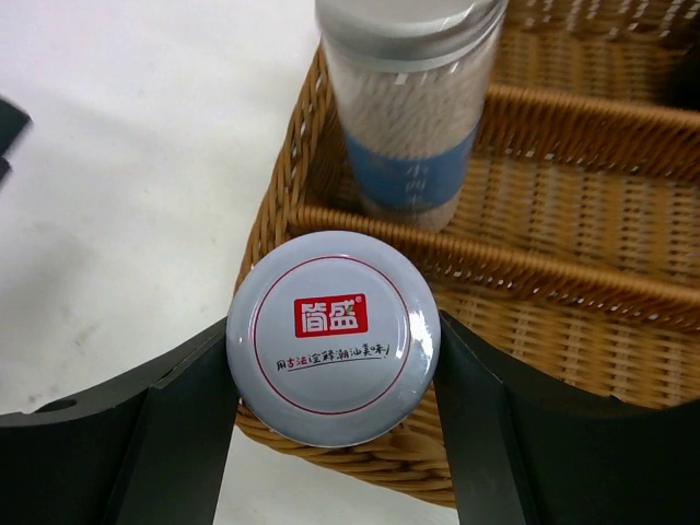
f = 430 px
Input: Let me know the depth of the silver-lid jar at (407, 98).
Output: about 14 centimetres
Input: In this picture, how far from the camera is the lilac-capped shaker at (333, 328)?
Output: about 11 centimetres
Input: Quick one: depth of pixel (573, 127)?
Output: about 22 centimetres
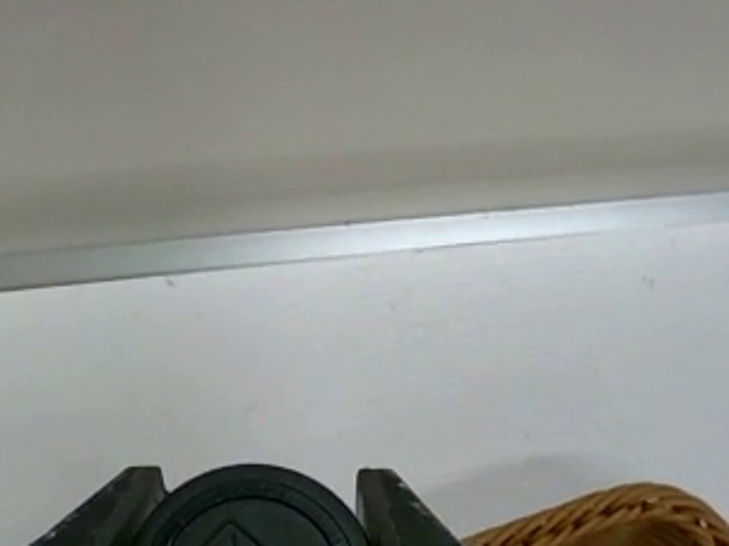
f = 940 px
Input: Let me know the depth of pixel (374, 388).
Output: about 46 centimetres
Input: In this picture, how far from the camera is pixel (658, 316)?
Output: about 50 centimetres
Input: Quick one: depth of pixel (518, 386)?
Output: about 47 centimetres
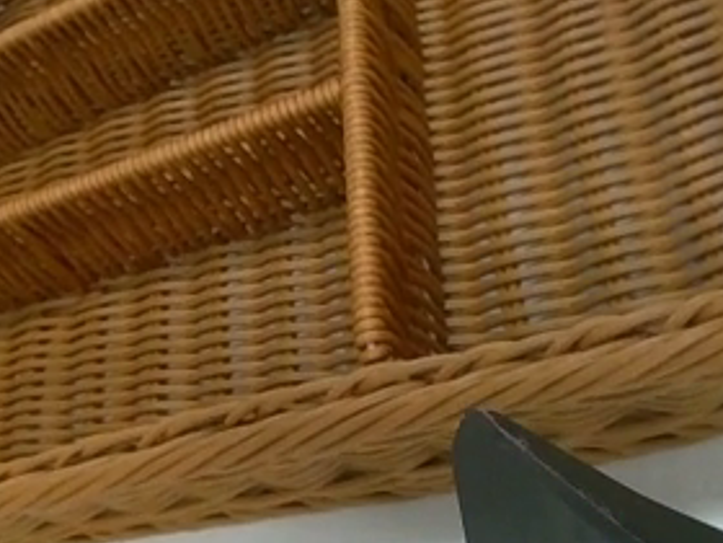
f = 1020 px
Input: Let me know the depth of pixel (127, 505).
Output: about 28 centimetres
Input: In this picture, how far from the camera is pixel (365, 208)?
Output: about 25 centimetres
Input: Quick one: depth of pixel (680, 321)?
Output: about 21 centimetres
